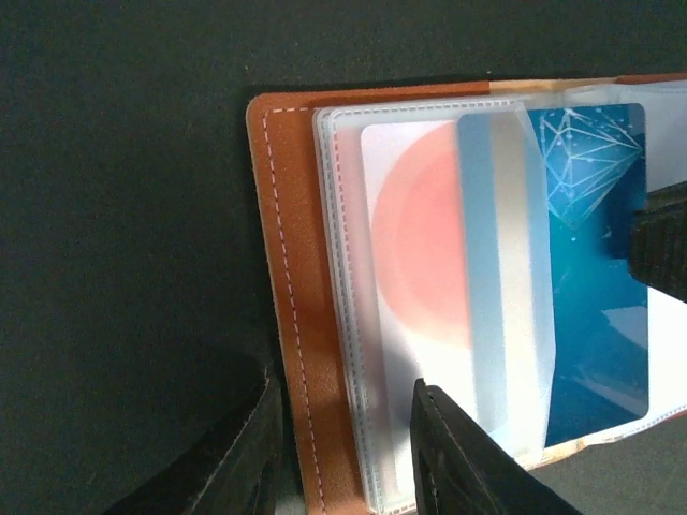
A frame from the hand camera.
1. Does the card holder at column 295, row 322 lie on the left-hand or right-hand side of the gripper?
left
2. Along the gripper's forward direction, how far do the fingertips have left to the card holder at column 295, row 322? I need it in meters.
0.007 m
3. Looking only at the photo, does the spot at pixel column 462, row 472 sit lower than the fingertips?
yes
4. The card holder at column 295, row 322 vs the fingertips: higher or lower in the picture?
higher
